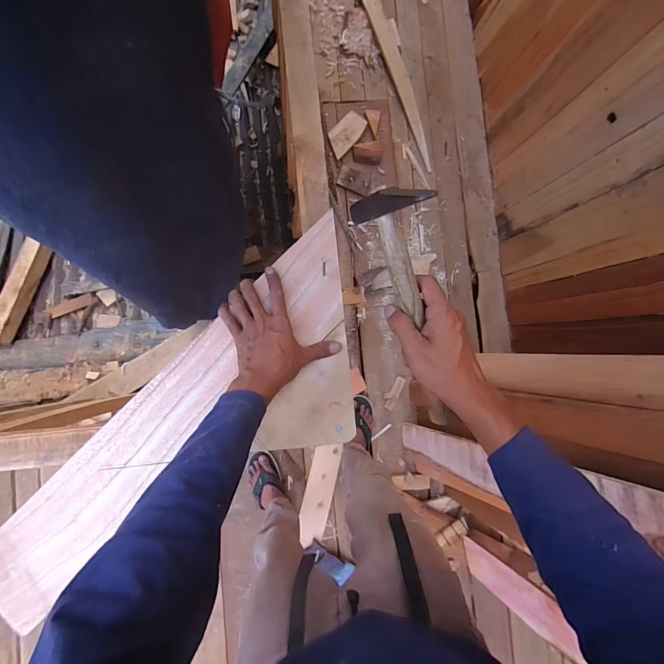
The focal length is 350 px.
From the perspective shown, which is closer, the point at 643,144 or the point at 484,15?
the point at 643,144

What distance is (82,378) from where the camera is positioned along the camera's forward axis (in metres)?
1.452

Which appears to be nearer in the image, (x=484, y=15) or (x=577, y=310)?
(x=577, y=310)

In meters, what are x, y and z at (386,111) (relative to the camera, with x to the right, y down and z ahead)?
(0.198, -0.818, 1.313)

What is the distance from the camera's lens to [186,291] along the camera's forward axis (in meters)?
0.780

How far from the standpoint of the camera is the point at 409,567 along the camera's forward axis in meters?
0.521

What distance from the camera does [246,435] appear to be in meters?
0.367

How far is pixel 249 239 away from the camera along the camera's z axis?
1.670 meters

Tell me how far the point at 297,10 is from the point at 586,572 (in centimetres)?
73.4

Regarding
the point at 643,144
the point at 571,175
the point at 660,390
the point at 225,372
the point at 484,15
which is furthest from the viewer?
the point at 484,15

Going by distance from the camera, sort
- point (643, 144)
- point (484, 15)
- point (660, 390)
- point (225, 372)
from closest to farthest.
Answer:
point (225, 372) < point (660, 390) < point (643, 144) < point (484, 15)

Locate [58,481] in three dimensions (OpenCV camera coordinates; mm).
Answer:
(-347, 189, 435)

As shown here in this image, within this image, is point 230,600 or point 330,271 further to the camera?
point 230,600

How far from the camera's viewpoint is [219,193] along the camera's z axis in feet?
2.118

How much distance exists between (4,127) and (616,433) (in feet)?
2.932

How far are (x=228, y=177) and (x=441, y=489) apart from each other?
3.838ft

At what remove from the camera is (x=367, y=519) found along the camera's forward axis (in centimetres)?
68.2

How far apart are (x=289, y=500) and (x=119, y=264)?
0.945m

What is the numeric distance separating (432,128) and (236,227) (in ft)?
3.095

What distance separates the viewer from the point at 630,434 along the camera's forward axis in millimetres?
601

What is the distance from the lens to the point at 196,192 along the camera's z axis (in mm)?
530

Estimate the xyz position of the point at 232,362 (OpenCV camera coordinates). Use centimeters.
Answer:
(-13.3, 4.0, 46.2)

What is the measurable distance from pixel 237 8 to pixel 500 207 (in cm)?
192.7
